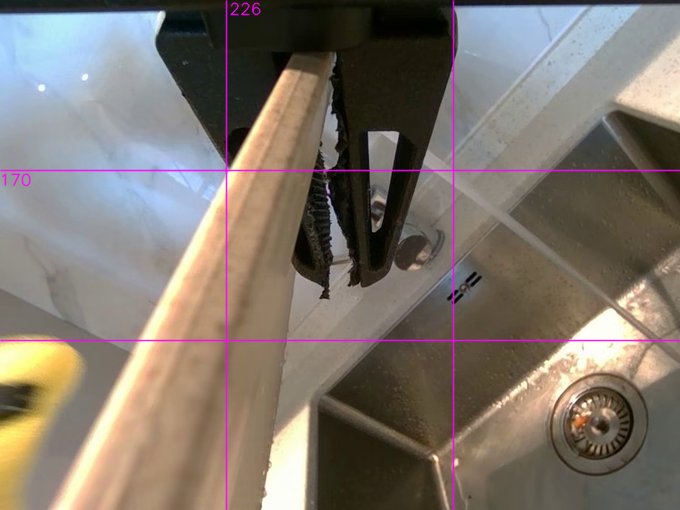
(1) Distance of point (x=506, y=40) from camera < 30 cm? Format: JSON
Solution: {"answer": false}
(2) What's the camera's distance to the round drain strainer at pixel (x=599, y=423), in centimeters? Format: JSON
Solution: {"answer_cm": 48.5}
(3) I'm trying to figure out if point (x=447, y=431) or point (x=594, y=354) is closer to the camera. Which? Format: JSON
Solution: {"answer": "point (x=594, y=354)"}
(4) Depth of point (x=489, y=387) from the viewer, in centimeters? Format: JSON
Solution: {"answer_cm": 60.8}
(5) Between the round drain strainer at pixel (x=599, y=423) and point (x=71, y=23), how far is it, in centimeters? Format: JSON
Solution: {"answer_cm": 73.1}
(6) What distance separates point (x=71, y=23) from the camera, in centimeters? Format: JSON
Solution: {"answer_cm": 51.2}
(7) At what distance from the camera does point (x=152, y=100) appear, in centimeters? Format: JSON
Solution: {"answer_cm": 54.8}
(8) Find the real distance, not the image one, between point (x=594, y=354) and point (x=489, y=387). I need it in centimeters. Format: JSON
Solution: {"answer_cm": 14.6}
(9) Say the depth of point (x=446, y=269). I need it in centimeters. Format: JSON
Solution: {"answer_cm": 53.8}
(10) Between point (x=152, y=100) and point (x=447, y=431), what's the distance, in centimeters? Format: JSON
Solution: {"answer_cm": 58.1}
